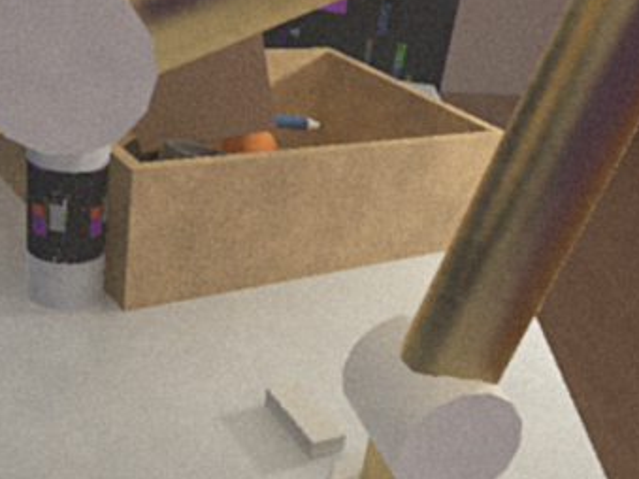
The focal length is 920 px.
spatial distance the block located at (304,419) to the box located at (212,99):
14.5 inches
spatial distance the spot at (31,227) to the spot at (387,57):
35.9 inches
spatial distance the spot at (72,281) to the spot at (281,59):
18.1 inches
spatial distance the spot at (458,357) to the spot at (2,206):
21.8 inches
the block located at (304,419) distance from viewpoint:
24.0 inches
